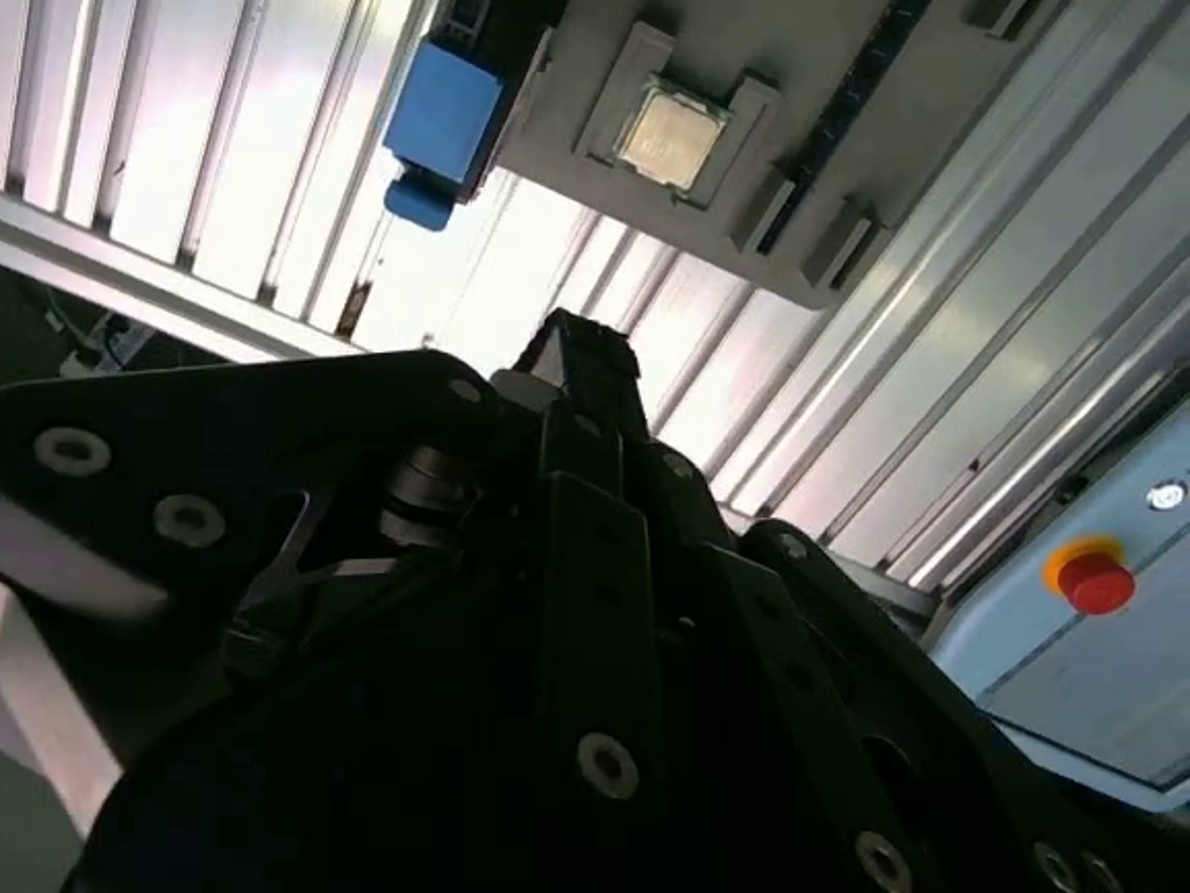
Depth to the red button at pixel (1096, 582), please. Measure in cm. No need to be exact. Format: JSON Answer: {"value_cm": 38}
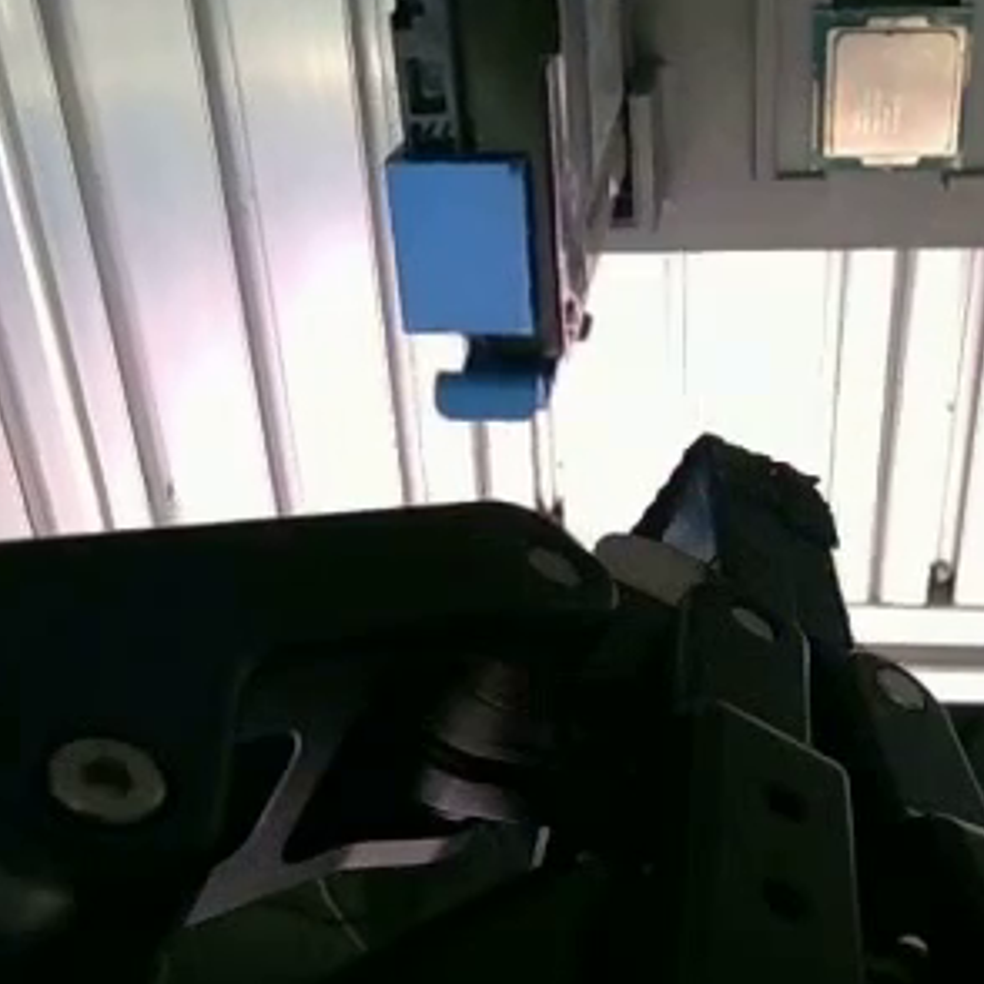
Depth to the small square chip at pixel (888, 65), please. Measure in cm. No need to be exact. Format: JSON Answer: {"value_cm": 31}
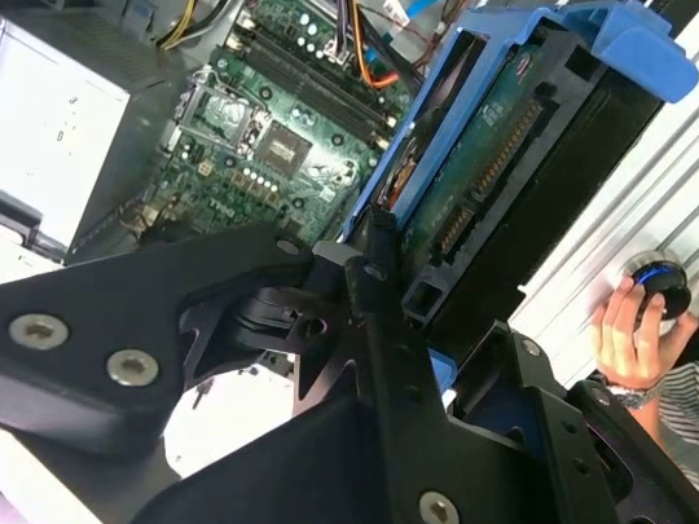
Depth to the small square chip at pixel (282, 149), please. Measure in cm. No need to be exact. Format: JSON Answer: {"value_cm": 48}
